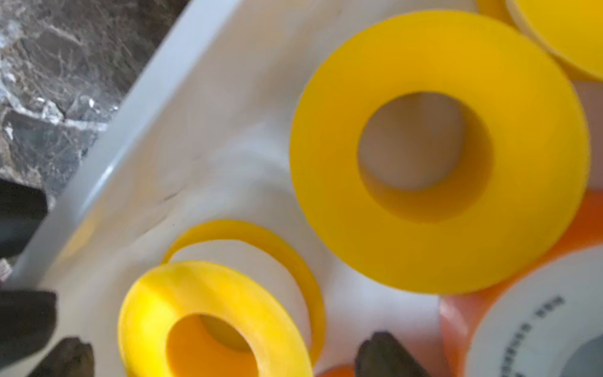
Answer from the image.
Question: From this vantage point, how far off is the spot at pixel (182, 262)?
Answer: 111 millimetres.

Question: From the camera, how far is the spot at pixel (549, 296)?
Answer: 102 millimetres.

Question: Work out which of the yellow spool at (216, 361) and the spot at pixel (497, 225) is closer to the camera.
Answer: The spot at pixel (497, 225).

